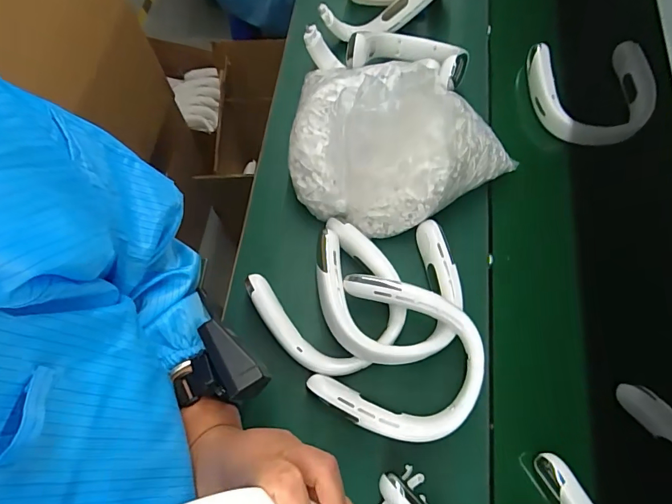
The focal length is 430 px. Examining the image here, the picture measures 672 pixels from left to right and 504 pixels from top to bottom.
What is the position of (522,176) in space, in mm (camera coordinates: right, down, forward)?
(308, -125, 708)

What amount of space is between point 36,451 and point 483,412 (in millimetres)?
541

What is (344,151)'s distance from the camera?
586mm

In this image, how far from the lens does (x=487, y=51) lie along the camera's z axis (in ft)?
2.579

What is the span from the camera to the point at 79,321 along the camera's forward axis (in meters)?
0.217

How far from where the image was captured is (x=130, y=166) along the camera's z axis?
32.8 centimetres

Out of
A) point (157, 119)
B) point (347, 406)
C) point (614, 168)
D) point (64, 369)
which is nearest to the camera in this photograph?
point (64, 369)

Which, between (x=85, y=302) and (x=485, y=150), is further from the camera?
(x=485, y=150)

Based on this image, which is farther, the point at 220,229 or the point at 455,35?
the point at 220,229

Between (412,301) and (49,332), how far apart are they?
0.415 metres

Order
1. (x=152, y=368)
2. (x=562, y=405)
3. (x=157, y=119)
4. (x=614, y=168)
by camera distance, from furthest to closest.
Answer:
(x=157, y=119)
(x=614, y=168)
(x=562, y=405)
(x=152, y=368)

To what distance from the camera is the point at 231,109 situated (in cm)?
116.6

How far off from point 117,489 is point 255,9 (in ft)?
3.878

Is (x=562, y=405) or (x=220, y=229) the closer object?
(x=562, y=405)

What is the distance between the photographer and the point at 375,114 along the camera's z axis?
52.6cm

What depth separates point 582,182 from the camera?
27.65 inches

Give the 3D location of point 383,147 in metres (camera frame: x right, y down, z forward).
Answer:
(0.062, -0.135, 0.558)

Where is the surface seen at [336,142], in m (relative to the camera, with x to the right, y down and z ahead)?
(0.001, -0.151, 0.590)

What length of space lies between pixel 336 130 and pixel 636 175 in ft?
1.567

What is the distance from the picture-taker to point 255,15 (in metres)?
1.153

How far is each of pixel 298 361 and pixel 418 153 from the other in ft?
1.085

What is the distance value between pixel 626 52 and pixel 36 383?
88.1cm

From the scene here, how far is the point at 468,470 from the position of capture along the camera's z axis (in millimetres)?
582
